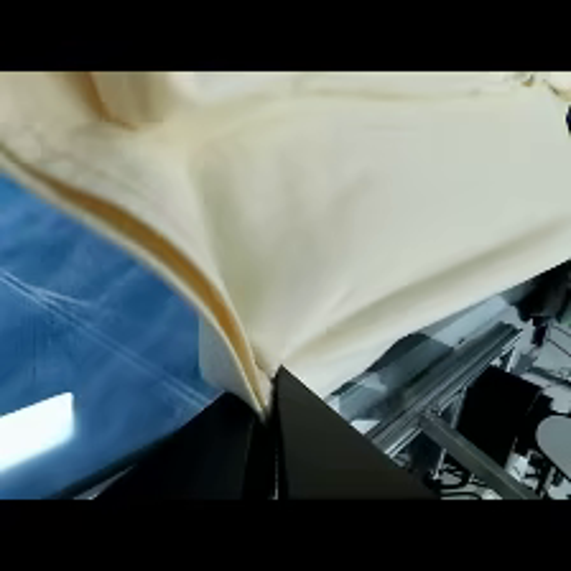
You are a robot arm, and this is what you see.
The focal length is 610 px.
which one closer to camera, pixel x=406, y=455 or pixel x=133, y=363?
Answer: Pixel x=133, y=363
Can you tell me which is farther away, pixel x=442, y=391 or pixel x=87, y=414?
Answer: Pixel x=442, y=391
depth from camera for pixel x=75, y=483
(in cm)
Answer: 29.2 centimetres
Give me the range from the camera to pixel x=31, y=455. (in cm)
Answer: 26.6 centimetres
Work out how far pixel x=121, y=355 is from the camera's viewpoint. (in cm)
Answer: 28.5 centimetres
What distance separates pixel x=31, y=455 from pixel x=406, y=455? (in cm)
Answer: 51.7 centimetres
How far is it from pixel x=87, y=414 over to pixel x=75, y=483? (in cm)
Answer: 3.7 centimetres
